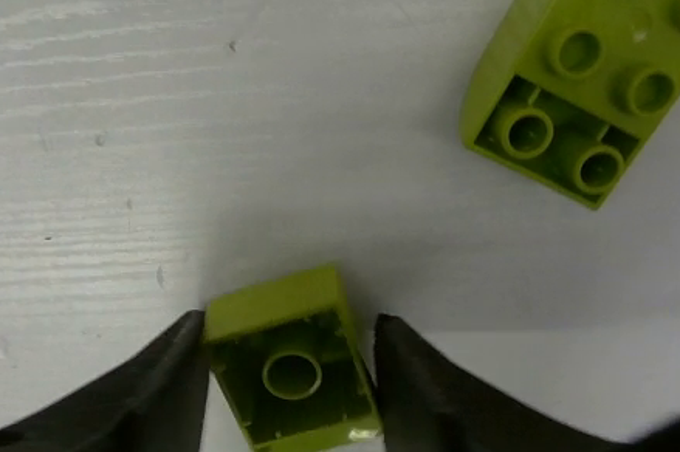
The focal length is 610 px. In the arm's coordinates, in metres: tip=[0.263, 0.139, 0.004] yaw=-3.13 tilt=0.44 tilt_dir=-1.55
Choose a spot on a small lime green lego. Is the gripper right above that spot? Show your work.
Small lime green lego: at (626, 3)
Where the gripper would land: (292, 327)
Offset right in the picture: about 0.058 m
Offset up in the picture: about 0.074 m
Picture right, in the arm's axes = (cos(yaw), sin(yaw)) = (cos(-3.13), sin(-3.13)) = (-1.000, -0.012)
Picture up, in the arm's axes = (-sin(yaw), cos(yaw)) = (0.012, -1.000)
Move = offset right * picture right + offset up * picture up = 0.058 * (-1.000, -0.012) + 0.074 * (0.012, -1.000) = (-0.057, -0.075) m
New position = tip + move = (0.263, 0.139) + (-0.057, -0.075) = (0.206, 0.064) m
Distance to move = sqrt((-0.057)^2 + (-0.075)^2) = 0.094 m
Lined up (within 0.02 m)? 0.094 >= 0.02, so no
